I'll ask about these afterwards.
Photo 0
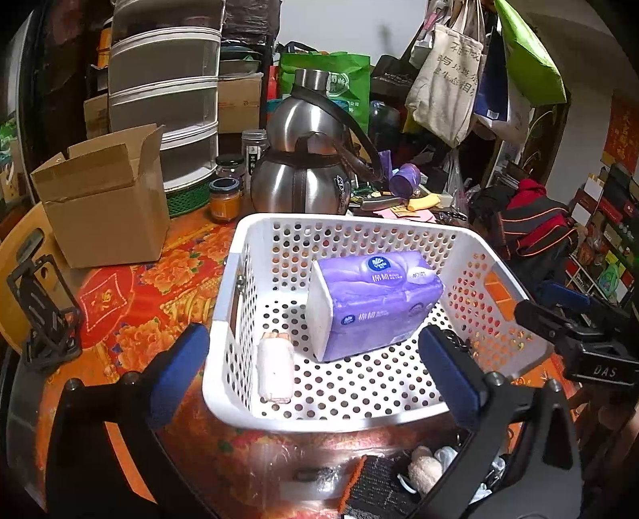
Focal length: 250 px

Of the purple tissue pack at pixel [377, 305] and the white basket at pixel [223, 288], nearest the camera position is the white basket.
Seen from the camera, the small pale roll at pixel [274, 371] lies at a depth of 22.2 cm.
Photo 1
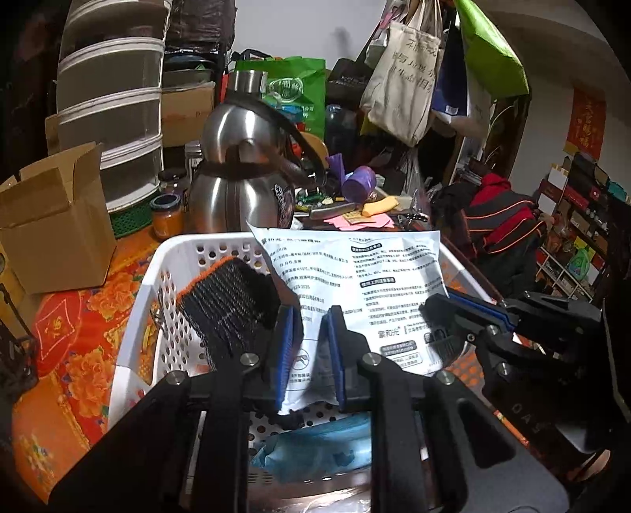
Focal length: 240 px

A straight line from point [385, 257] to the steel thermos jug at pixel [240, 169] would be 21.4 cm long.
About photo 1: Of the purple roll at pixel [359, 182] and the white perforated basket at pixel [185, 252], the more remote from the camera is the purple roll.
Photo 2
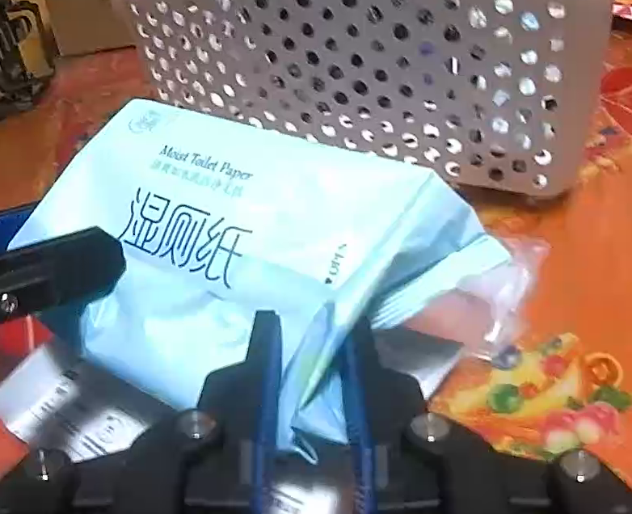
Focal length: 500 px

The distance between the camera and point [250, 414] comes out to 8.7 cm.
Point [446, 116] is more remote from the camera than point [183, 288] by 8.9 cm.
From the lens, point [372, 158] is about 13.9 cm away.
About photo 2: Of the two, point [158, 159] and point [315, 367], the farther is point [158, 159].
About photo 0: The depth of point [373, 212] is 49.5 cm.
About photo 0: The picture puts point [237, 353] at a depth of 17.0 cm.
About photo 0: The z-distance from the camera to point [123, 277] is 30.0 cm.
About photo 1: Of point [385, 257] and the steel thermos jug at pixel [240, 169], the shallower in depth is point [385, 257].
